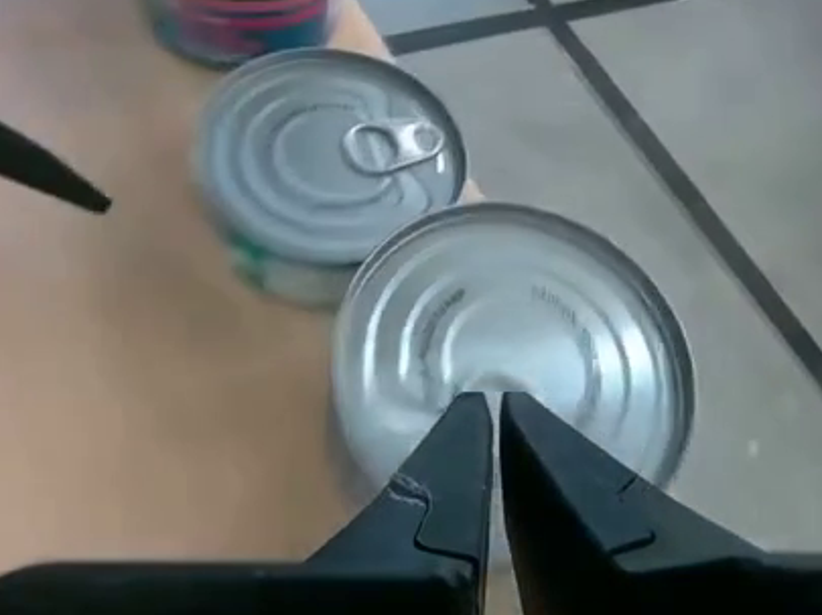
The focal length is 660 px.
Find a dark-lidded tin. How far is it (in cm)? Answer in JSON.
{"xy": [228, 21], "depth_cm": 22.2}
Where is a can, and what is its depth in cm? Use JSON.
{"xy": [331, 157], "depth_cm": 20.4}
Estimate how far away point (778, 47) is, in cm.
202.3
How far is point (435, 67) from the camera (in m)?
1.694
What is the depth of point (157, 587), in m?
0.034
